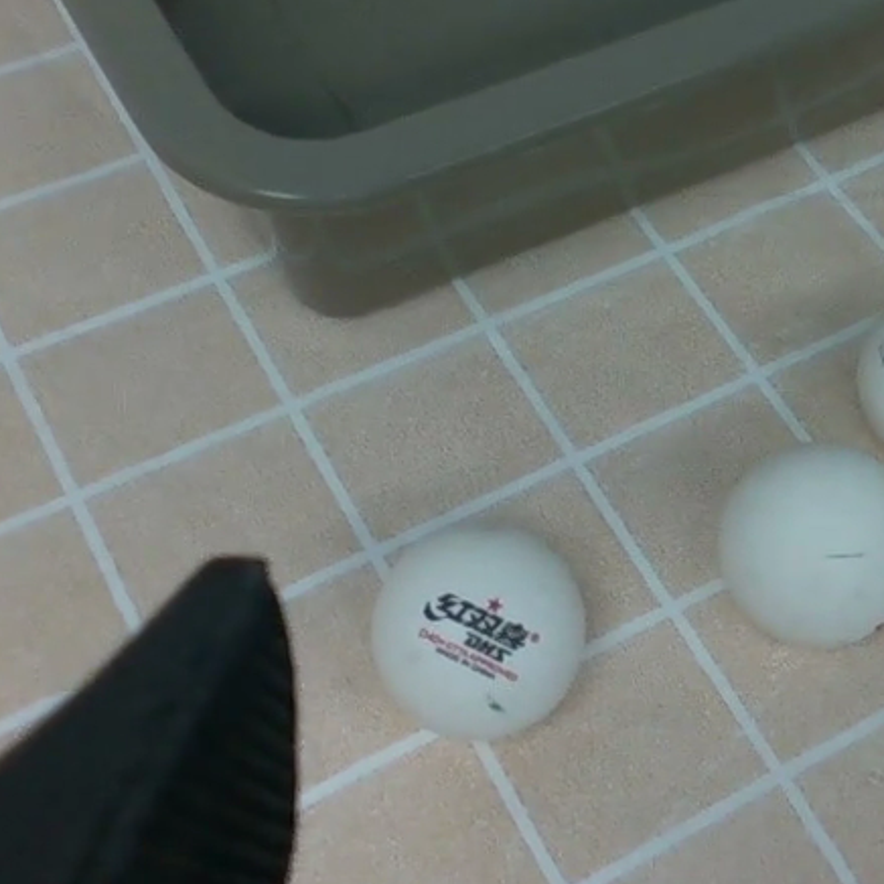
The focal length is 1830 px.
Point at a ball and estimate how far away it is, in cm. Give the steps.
Location: (477, 607)
Opposite edges: (372, 633), (584, 633)
Size in the image = 584 − 372 = 212 px
Physical size ≈ 3.8 cm
Depth = focal length × physical size ÷ size in the image = 1830 × 3.8 ÷ 212 = 32.8 cm
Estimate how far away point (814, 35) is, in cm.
34.8
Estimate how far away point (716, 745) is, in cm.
34.6
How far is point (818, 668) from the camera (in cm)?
35.9
